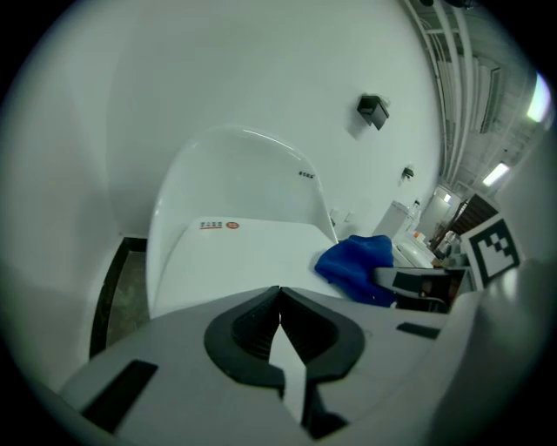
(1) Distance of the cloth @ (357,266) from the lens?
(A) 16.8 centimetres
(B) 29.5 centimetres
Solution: A
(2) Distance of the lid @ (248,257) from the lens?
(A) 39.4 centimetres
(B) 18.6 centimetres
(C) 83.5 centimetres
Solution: B
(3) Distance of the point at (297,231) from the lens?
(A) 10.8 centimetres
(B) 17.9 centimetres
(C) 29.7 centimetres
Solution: C
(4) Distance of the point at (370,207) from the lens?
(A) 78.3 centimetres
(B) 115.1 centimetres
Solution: B
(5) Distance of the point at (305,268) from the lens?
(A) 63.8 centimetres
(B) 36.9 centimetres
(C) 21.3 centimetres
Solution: C
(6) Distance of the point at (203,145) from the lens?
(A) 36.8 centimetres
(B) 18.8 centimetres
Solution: B
